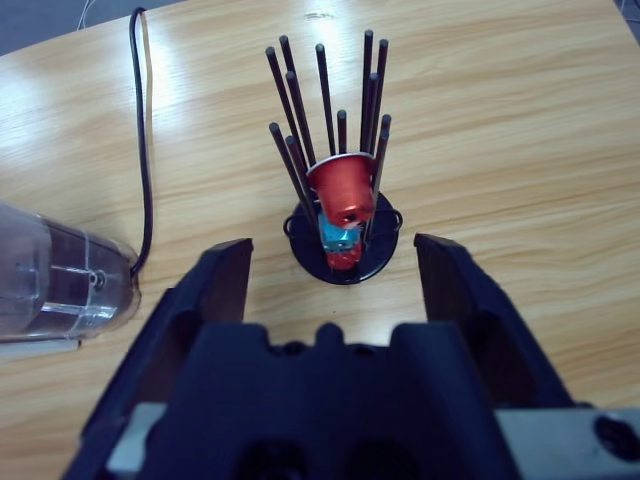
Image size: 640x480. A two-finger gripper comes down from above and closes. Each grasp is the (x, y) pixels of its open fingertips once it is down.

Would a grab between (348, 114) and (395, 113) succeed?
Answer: Yes

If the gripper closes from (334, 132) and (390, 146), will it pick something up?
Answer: No

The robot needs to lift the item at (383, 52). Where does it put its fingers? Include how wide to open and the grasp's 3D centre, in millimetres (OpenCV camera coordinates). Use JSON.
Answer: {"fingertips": [[339, 103], [400, 111]], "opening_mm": 31, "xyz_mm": [21, -74, 149]}

